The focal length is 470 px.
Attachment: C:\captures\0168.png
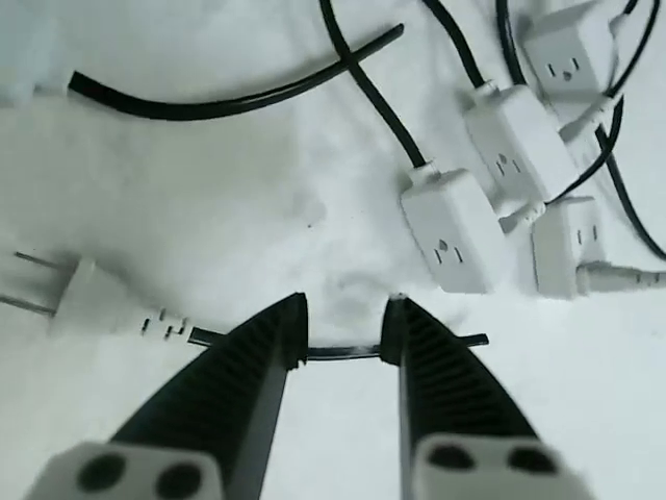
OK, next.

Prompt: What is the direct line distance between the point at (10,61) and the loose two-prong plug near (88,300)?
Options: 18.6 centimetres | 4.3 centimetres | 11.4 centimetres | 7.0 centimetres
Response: 7.0 centimetres

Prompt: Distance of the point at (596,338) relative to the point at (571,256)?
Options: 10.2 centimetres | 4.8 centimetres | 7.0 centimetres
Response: 7.0 centimetres

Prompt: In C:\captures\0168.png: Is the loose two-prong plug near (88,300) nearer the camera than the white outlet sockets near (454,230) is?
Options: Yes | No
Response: Yes

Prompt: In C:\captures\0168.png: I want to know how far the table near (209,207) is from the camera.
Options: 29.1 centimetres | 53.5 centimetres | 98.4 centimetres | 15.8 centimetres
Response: 15.8 centimetres

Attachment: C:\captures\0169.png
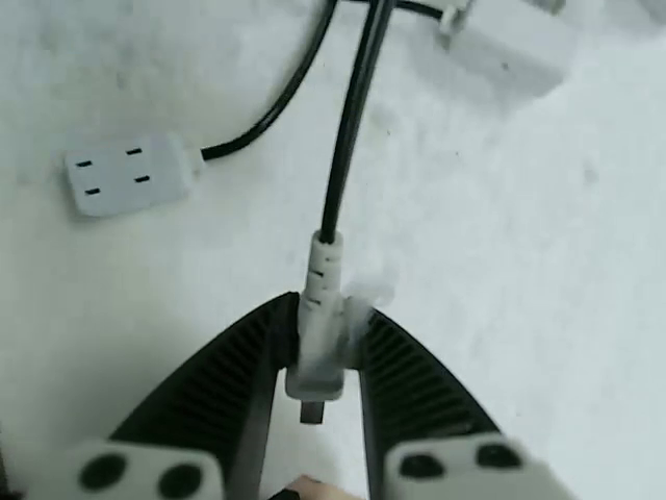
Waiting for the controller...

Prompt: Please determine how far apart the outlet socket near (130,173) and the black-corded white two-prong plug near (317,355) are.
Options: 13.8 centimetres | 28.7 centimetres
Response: 13.8 centimetres

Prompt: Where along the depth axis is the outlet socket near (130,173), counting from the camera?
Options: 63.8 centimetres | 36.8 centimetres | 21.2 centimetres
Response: 21.2 centimetres

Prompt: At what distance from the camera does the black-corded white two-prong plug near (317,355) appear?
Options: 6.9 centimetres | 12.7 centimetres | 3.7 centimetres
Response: 12.7 centimetres

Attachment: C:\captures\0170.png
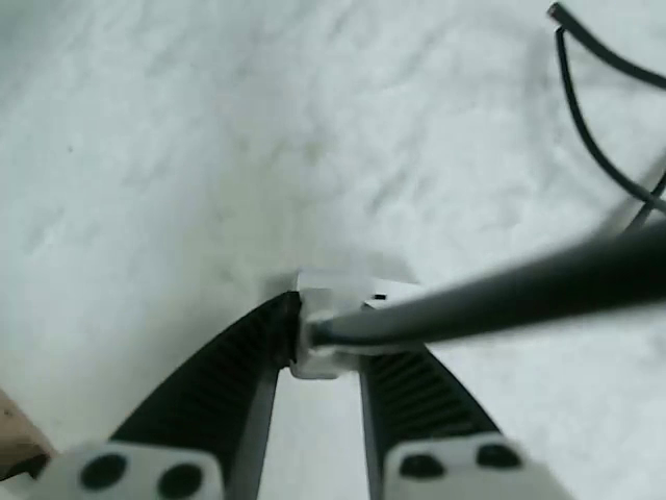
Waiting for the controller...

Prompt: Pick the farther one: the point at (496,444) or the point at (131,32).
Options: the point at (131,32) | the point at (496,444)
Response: the point at (131,32)

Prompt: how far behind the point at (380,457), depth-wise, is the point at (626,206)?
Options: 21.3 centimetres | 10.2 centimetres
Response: 10.2 centimetres

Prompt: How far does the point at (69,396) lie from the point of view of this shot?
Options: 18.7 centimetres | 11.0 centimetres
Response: 18.7 centimetres

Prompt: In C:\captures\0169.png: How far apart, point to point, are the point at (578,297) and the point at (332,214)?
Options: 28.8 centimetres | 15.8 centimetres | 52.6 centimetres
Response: 15.8 centimetres

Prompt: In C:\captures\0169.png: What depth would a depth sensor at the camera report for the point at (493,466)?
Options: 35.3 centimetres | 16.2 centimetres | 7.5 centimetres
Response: 7.5 centimetres

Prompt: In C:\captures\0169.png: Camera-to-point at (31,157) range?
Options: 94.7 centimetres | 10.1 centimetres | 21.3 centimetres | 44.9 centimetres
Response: 21.3 centimetres

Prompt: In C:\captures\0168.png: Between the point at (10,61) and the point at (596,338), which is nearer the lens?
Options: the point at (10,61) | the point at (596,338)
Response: the point at (10,61)

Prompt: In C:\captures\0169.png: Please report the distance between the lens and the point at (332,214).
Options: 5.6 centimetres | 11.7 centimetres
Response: 11.7 centimetres

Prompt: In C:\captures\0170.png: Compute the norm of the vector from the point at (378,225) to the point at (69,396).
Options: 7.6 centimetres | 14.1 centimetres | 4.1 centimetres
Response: 14.1 centimetres

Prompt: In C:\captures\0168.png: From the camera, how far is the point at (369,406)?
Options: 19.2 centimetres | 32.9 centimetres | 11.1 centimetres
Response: 19.2 centimetres

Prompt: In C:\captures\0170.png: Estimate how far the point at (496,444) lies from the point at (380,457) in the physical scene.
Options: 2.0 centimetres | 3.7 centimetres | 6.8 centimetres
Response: 2.0 centimetres

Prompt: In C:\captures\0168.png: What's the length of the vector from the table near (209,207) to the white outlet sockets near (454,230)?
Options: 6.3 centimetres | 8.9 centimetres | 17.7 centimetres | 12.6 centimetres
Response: 8.9 centimetres

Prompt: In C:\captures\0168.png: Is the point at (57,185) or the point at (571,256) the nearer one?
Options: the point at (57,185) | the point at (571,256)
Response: the point at (57,185)

